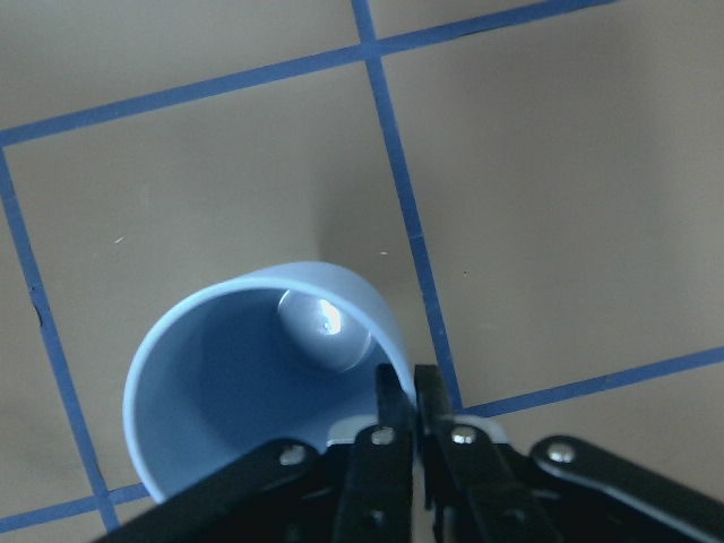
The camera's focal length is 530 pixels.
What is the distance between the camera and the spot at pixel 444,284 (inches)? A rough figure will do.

I'd say 13 in.

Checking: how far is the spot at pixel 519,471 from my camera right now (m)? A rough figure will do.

It's about 0.11 m away.

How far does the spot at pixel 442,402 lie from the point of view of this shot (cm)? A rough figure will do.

The camera is 13 cm from the spot at pixel 442,402.

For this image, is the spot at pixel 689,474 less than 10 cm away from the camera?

No

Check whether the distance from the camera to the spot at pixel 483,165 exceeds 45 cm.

No

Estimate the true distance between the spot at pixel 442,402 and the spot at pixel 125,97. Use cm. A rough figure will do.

Estimated: 29 cm.

